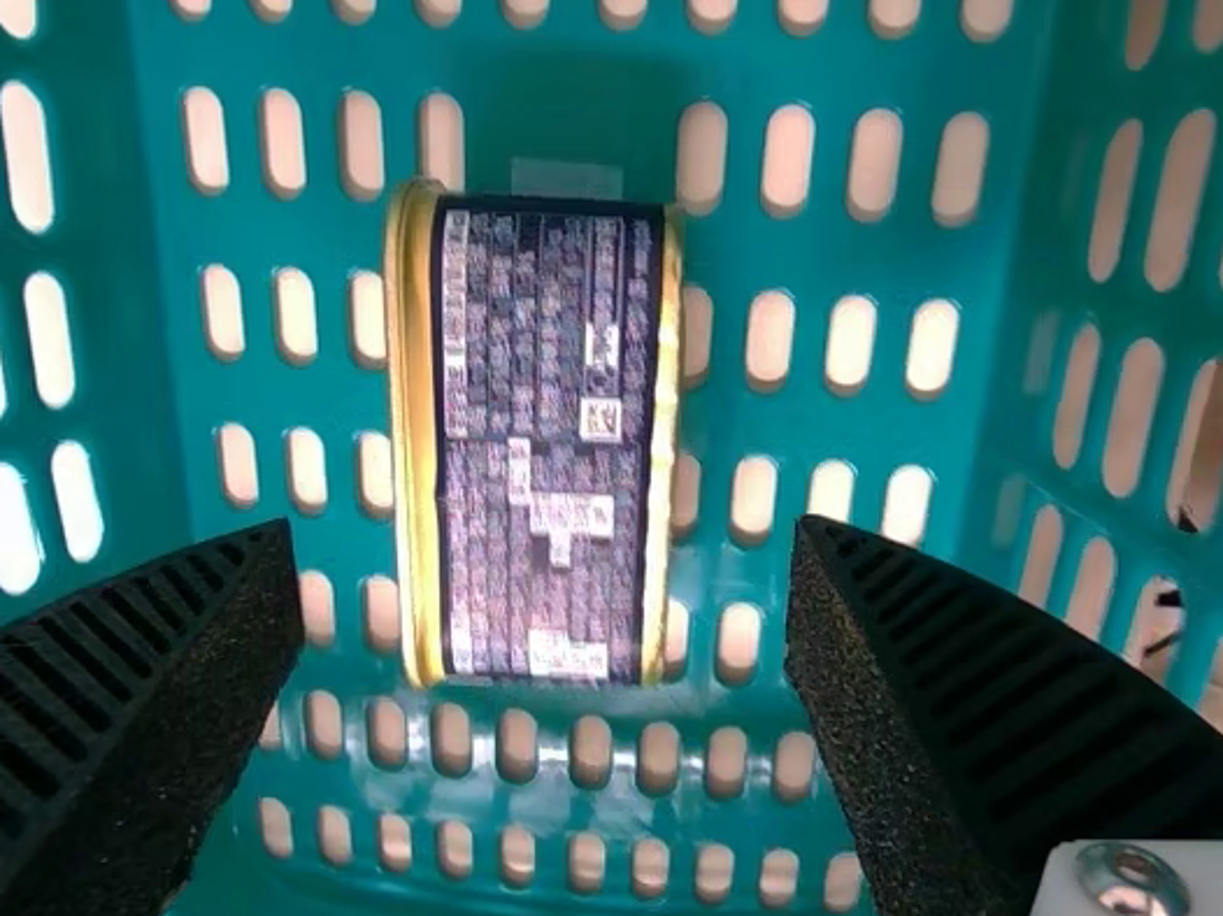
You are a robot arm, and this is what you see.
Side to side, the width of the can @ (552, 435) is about 4.9 cm.
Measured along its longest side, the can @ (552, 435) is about 8.9 cm.
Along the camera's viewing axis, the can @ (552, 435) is 16.0 cm out.
